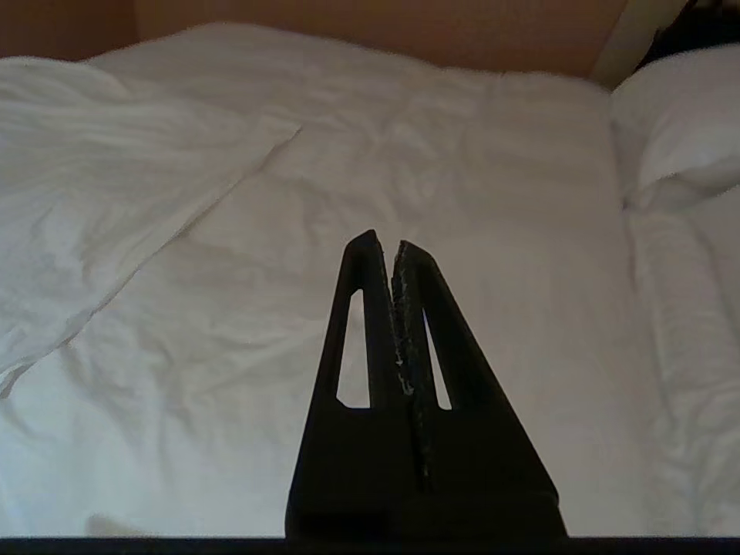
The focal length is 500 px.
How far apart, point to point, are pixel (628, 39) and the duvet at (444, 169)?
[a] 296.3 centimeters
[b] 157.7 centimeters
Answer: [b] 157.7 centimeters
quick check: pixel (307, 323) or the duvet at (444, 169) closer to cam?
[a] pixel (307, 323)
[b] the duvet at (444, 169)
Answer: [a] pixel (307, 323)
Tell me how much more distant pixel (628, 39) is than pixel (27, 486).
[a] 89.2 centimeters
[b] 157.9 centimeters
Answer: [b] 157.9 centimeters
